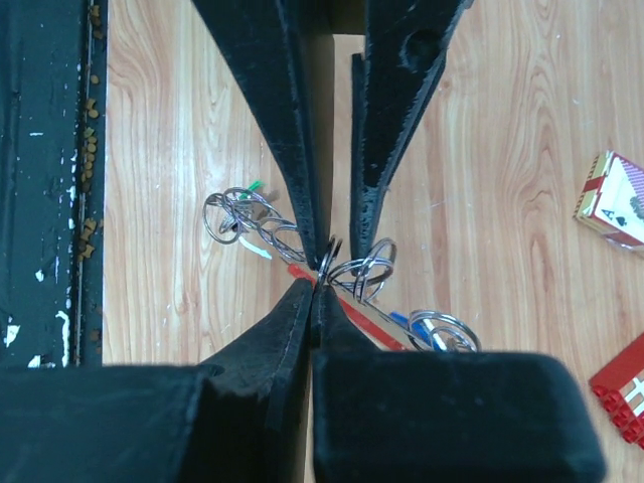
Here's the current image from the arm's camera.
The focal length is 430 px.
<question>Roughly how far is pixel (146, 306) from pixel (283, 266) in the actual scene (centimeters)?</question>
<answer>10.6 centimeters</answer>
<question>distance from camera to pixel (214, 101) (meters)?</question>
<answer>0.344 meters</answer>
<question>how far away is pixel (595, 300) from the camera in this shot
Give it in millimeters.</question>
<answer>384 millimeters</answer>
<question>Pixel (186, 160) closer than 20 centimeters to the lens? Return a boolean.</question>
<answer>false</answer>
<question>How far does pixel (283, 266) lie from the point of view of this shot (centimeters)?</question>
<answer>34.3 centimeters</answer>
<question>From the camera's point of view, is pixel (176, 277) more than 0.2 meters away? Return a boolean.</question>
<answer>true</answer>
